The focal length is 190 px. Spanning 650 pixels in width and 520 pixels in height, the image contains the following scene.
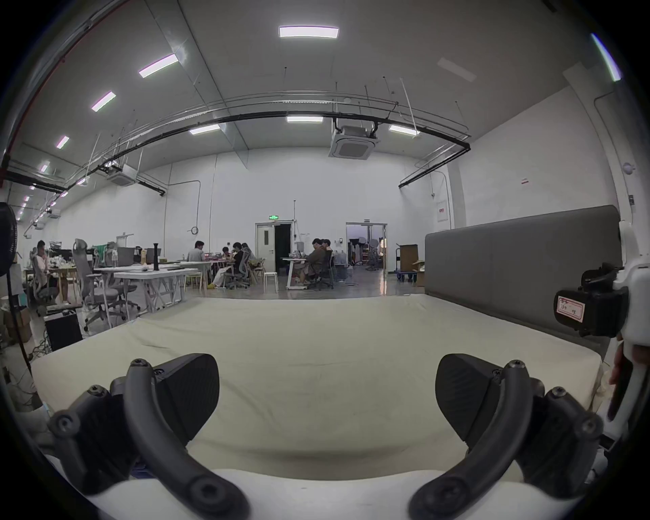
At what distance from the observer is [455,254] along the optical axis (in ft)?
3.631

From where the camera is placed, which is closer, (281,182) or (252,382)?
(252,382)

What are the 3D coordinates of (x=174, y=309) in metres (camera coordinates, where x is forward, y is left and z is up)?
(0.987, 0.988, -0.321)

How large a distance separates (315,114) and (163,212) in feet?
25.236

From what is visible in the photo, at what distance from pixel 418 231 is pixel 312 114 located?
6352 millimetres

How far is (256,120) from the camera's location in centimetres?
505.1

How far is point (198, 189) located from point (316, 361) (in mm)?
8667

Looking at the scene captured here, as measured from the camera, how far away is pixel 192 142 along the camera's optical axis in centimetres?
540.8

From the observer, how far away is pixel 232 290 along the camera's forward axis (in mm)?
4285

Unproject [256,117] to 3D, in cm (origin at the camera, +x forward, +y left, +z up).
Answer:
(309.9, 141.0, 293.4)

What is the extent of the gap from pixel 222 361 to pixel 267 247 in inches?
271.94

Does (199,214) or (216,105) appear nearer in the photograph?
(216,105)

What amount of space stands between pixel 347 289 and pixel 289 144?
6.129m

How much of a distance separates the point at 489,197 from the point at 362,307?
7.434m

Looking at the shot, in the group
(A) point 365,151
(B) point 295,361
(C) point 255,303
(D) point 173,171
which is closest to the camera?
(B) point 295,361

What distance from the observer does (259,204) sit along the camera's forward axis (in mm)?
6972

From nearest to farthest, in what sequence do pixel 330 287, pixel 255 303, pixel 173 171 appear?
pixel 255 303 < pixel 330 287 < pixel 173 171

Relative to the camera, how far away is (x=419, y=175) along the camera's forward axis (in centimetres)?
603.6

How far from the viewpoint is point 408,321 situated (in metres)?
0.886

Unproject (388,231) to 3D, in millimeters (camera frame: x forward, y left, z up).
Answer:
(7551, -2560, 1193)

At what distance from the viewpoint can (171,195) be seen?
21.114 ft

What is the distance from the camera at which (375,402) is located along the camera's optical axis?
1.163 ft

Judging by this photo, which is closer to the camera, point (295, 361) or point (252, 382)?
point (252, 382)
